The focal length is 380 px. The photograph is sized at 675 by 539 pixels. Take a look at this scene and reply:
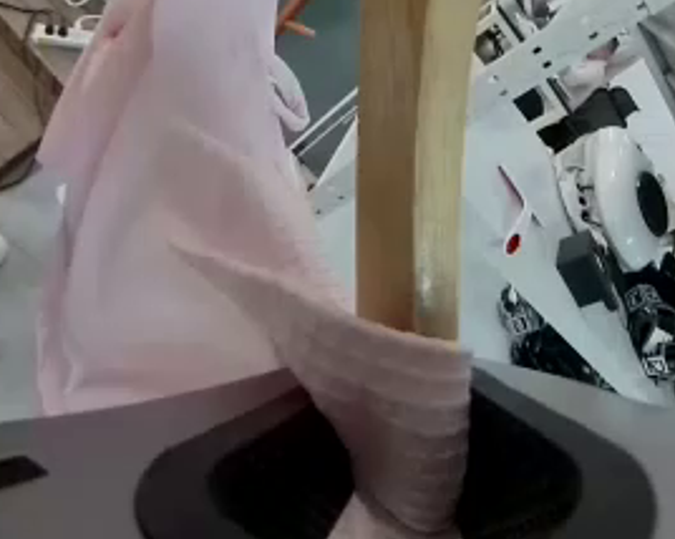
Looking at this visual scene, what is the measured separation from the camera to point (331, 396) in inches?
3.44

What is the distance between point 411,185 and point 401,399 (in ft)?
0.147

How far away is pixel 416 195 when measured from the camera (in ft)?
0.255

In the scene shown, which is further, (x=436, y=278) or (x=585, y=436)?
(x=436, y=278)

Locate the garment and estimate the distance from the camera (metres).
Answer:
(401, 406), 0.082 metres

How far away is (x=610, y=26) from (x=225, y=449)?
462mm

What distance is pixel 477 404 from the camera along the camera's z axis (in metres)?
0.083

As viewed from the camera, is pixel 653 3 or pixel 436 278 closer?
pixel 436 278

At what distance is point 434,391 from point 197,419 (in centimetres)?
4.8

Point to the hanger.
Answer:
(419,16)

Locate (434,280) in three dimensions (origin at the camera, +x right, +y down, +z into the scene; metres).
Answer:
(0.022, 0.003, 0.085)

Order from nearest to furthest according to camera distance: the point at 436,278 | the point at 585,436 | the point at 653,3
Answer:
the point at 585,436 → the point at 436,278 → the point at 653,3

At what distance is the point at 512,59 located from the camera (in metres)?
0.356

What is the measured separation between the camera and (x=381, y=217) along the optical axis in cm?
8.2

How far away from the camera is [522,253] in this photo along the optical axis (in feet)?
2.030

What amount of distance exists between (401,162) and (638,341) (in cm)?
117.0

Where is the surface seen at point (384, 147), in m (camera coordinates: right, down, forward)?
(0.009, -0.025, 0.076)

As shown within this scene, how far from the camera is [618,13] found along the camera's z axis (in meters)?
0.265

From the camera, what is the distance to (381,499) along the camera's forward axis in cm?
9.9
